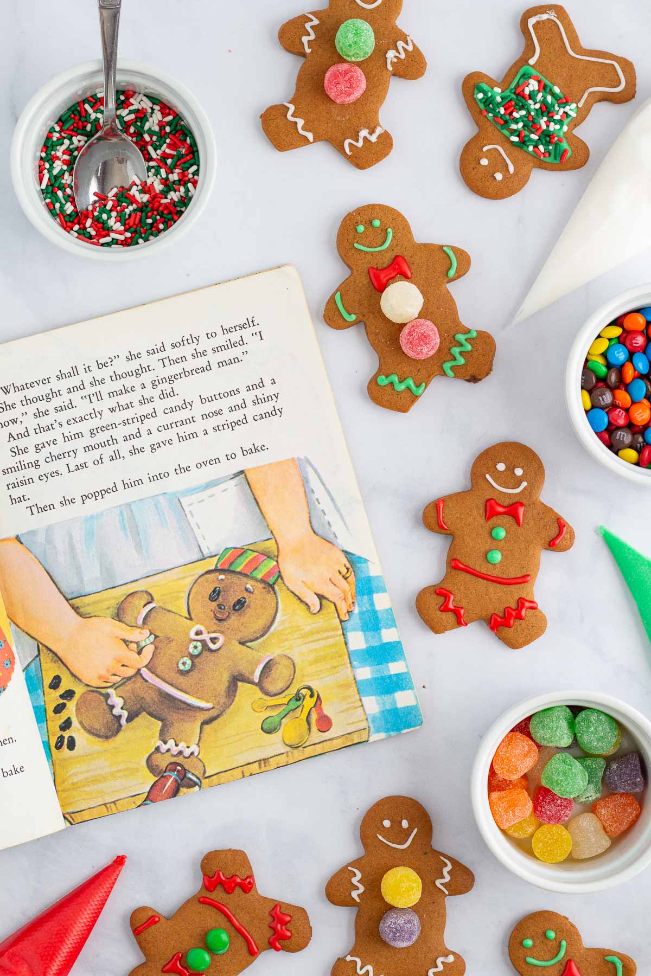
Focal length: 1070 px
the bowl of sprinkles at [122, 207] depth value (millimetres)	470
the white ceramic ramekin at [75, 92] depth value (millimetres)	462
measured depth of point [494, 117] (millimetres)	485
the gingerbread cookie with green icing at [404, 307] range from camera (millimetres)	473
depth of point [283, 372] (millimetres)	485
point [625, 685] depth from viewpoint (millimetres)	490
